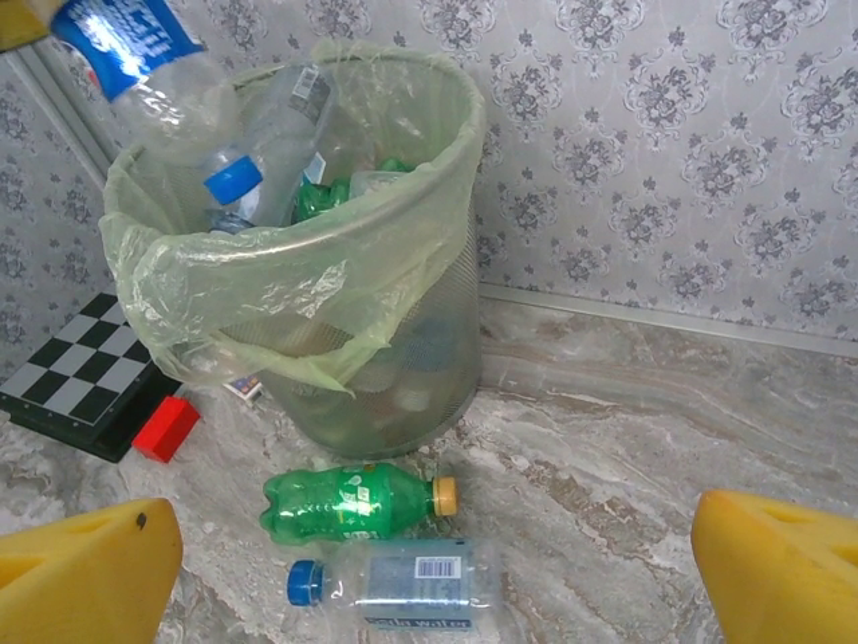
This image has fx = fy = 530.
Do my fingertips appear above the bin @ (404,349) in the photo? No.
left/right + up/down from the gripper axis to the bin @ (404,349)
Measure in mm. Left: 19 mm, then down: 107 mm.
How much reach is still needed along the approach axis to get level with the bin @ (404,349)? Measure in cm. Roughly 26.6 cm.
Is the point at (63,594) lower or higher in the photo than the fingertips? Lower.
